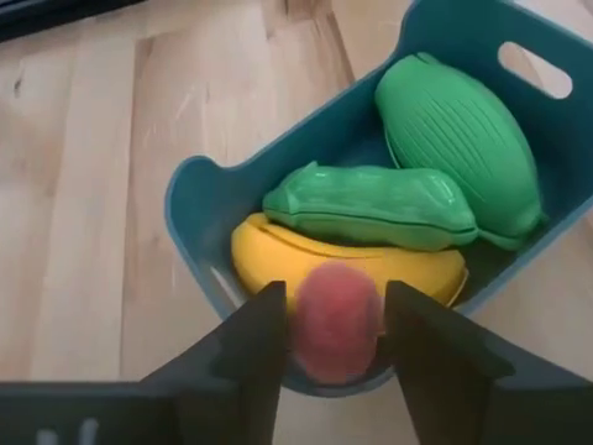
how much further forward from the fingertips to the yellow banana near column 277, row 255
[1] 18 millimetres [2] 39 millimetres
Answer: 2
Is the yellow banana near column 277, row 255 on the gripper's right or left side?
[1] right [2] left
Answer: 2
